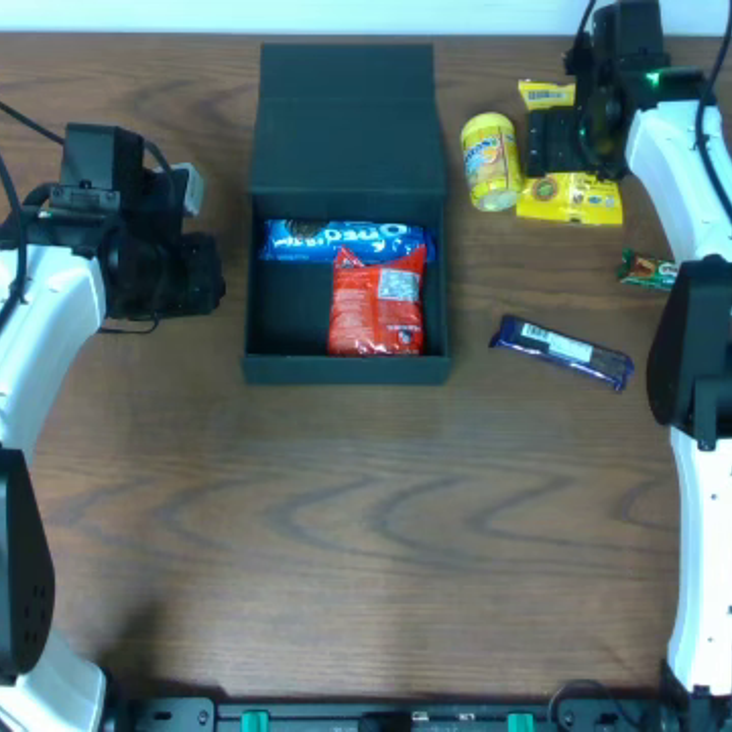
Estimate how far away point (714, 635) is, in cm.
66.9
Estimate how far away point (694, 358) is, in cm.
61.8
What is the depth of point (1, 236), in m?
0.594
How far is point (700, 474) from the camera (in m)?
0.649
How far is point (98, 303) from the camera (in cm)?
60.0
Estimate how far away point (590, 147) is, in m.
0.887
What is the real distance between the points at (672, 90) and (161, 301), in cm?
44.3
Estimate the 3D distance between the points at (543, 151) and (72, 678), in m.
0.658
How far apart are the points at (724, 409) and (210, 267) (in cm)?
41.1
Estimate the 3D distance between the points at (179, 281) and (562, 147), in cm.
41.1
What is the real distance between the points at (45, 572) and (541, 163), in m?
0.657
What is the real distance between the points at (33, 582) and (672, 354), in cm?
43.4
